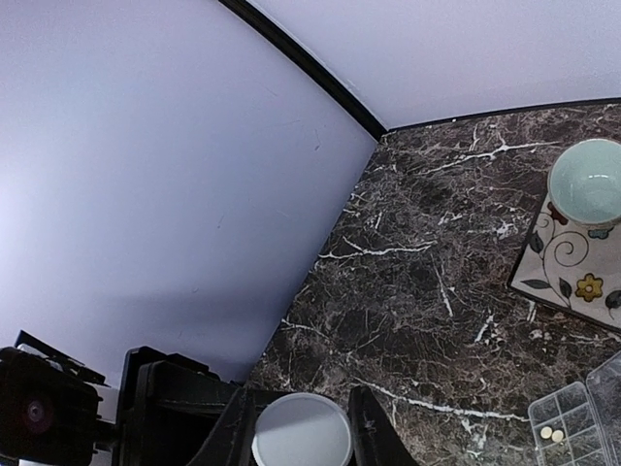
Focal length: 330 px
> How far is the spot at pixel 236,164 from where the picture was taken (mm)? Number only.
681
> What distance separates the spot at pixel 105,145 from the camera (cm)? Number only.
54.4
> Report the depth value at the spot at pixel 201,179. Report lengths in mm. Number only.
647
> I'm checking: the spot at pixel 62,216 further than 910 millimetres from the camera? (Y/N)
N
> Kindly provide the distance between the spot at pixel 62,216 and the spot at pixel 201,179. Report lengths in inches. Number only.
11.4
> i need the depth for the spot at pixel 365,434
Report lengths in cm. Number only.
6.9
